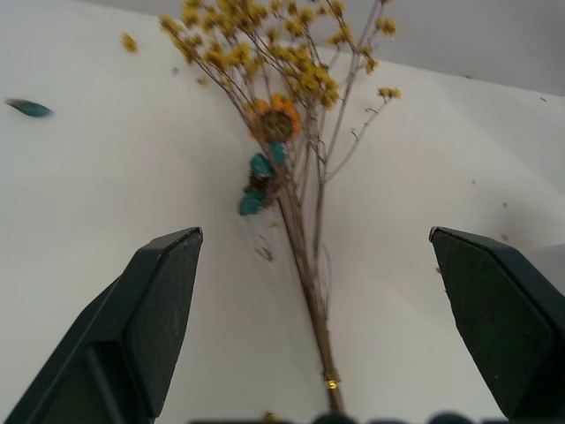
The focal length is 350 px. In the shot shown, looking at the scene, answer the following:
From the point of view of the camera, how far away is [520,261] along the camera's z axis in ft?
0.239

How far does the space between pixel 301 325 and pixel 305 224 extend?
0.215 ft

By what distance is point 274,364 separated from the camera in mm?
191

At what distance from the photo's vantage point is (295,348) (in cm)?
19.7

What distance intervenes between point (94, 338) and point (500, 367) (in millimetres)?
80

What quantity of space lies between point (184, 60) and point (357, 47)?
0.497ft

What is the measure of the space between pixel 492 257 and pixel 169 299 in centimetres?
7.2

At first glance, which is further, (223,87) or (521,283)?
(223,87)

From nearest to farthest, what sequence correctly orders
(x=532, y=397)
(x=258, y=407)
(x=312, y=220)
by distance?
1. (x=532, y=397)
2. (x=258, y=407)
3. (x=312, y=220)

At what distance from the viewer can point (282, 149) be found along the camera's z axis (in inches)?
8.80

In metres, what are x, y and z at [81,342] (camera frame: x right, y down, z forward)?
(-0.034, 0.022, 0.059)

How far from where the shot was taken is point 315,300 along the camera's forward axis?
21.0cm

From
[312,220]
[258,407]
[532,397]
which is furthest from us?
[312,220]

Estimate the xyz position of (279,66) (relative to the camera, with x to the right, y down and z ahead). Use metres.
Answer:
(-0.002, -0.111, 0.261)

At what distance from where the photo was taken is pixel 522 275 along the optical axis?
0.069 meters

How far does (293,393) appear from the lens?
0.187 m

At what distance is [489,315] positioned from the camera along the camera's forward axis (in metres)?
0.076

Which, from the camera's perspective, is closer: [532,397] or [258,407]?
[532,397]

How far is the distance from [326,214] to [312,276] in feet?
0.154

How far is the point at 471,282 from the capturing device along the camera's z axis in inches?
3.26

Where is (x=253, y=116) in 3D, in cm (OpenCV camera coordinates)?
(-1.9, -6.7, 23.6)

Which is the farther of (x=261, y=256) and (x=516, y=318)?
(x=261, y=256)

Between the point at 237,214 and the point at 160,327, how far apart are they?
0.510ft
